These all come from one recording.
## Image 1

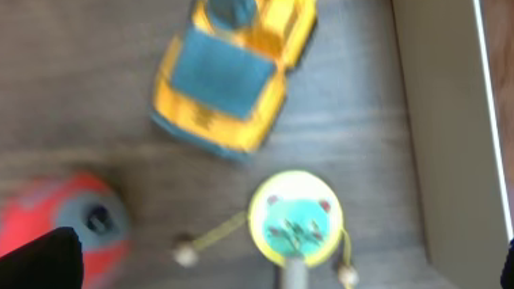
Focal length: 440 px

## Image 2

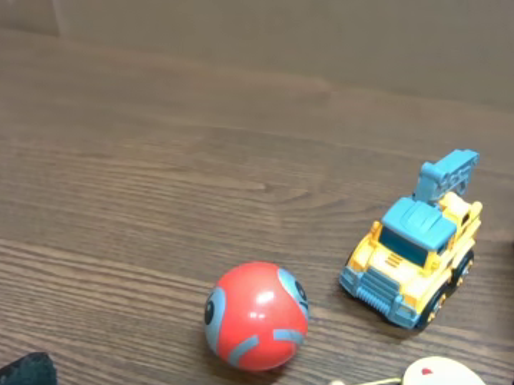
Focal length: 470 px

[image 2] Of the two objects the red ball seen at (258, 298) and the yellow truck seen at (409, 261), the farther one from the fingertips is the yellow truck.
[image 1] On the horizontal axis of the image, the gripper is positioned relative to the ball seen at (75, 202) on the right.
